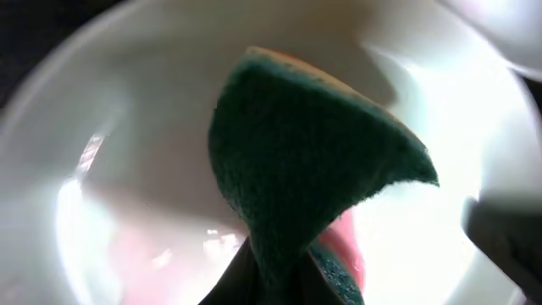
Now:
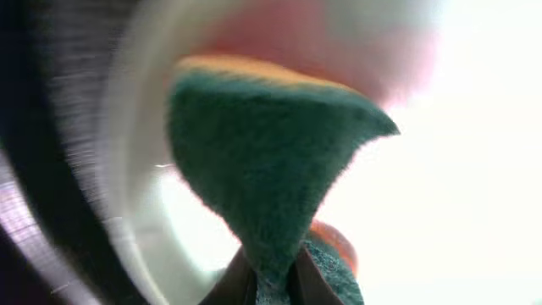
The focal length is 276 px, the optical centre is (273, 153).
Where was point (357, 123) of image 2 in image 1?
moved
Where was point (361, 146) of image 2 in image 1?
moved
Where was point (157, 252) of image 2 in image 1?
out of view
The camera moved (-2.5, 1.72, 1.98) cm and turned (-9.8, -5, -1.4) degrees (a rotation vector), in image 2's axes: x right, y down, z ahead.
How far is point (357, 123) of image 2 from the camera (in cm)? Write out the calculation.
In image 1: it moved, so can't triangulate
Depth by eye: about 8.6 cm
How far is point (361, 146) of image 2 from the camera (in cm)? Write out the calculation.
In image 1: it moved, so can't triangulate
Depth by eye: about 9.2 cm
